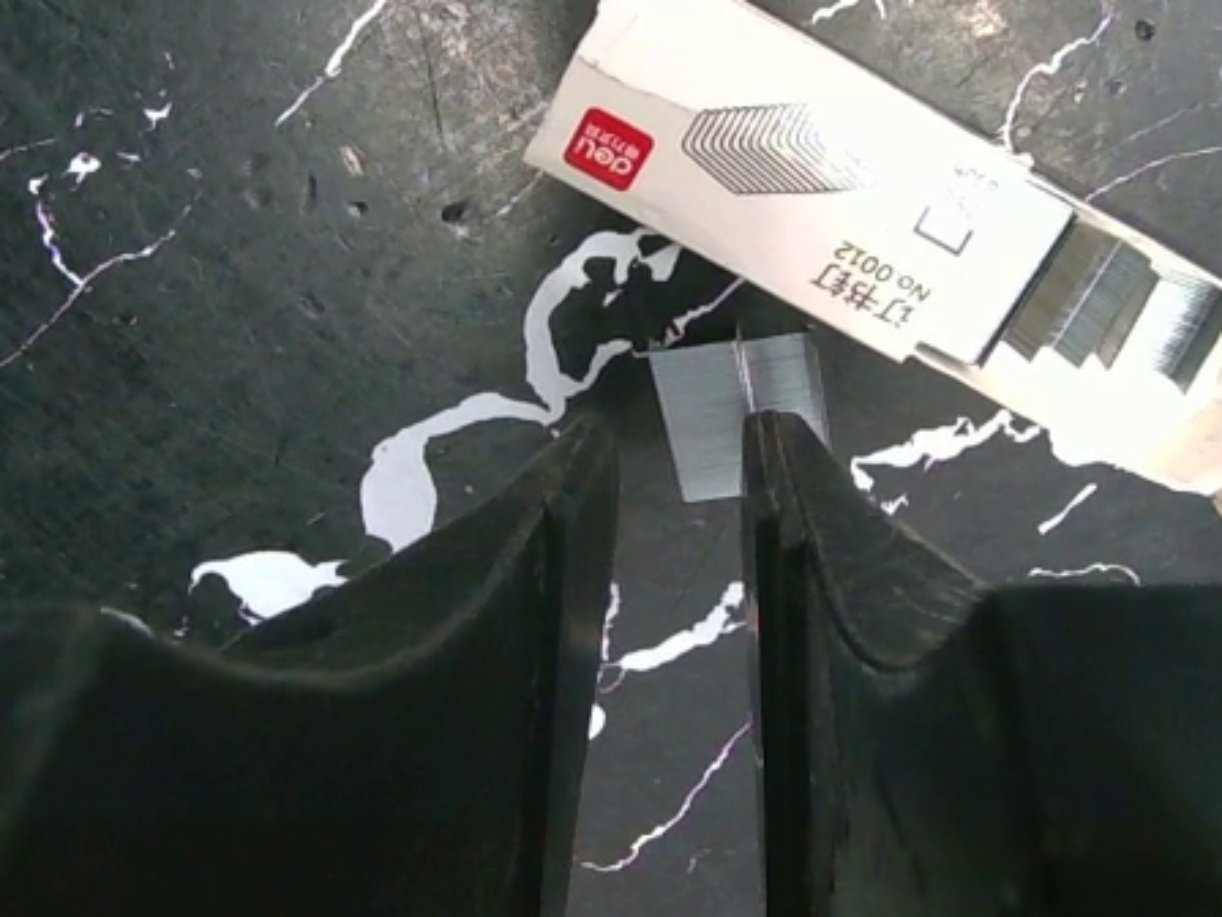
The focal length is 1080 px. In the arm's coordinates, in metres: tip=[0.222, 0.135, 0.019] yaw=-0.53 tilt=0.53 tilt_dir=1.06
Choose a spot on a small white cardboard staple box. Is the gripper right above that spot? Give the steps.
Small white cardboard staple box: pixel (716, 124)
Spot straight below the gripper: (682, 403)
Gap right in the image ≈ 0.005 m
Gap up in the image ≈ 0.045 m
Image right, in the arm's axes = (cos(yaw), sin(yaw)) = (cos(-0.53), sin(-0.53)) = (0.863, -0.506)
Image up, in the arm's axes = (-sin(yaw), cos(yaw)) = (0.506, 0.863)
Move = gap right × image right + gap up × image up = 0.005 × (0.863, -0.506) + 0.045 × (0.506, 0.863) = (0.027, 0.036) m
New position = tip + move = (0.222, 0.135) + (0.027, 0.036) = (0.249, 0.171) m
Distance to move = √(0.027² + 0.036²) = 0.045 m
Lined up (within 0.02 m)? 0.045 ≥ 0.02, so no
